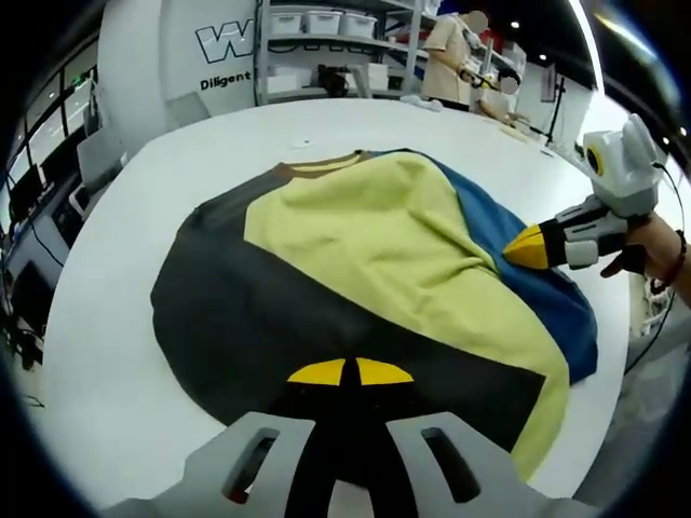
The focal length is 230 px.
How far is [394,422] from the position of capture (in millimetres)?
57

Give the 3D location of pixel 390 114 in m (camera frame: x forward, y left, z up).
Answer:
(0.622, -0.128, 0.460)

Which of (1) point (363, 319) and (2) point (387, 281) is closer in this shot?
(1) point (363, 319)

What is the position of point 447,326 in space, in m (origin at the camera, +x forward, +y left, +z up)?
(0.141, -0.066, -0.046)

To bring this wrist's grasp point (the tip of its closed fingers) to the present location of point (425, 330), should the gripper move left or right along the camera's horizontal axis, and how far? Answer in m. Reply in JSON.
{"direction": "right", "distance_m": 0.052}

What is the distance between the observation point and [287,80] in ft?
4.735

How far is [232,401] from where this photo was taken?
95 mm

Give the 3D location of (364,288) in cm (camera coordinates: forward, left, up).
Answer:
(15.9, -1.0, -2.1)

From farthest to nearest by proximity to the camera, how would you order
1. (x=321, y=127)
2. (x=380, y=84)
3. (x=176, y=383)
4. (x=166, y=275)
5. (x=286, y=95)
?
(x=380, y=84), (x=286, y=95), (x=321, y=127), (x=166, y=275), (x=176, y=383)

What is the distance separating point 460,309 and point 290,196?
170 millimetres

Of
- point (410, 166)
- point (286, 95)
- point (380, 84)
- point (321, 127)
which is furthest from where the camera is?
point (380, 84)

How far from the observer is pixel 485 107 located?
53.96 inches

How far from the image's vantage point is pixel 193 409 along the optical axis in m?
0.090

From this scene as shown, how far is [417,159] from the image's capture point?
0.227 meters

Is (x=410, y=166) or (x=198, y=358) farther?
(x=410, y=166)

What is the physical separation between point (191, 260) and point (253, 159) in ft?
0.795

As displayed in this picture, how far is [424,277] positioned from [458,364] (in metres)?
0.075

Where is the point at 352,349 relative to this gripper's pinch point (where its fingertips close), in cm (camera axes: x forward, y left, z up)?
(0.1, -0.4, -0.2)

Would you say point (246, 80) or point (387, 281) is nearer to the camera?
point (387, 281)

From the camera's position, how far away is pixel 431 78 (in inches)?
42.03

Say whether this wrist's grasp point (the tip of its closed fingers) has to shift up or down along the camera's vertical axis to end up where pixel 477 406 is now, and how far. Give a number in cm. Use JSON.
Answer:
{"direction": "down", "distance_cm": 3.0}

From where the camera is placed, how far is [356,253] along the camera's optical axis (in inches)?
7.14

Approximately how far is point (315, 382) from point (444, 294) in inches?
4.64

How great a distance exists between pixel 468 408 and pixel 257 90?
2608 millimetres

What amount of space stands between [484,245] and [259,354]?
209 millimetres

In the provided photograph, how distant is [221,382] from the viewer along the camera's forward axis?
10.0 centimetres

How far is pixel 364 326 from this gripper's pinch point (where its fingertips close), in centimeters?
1.9
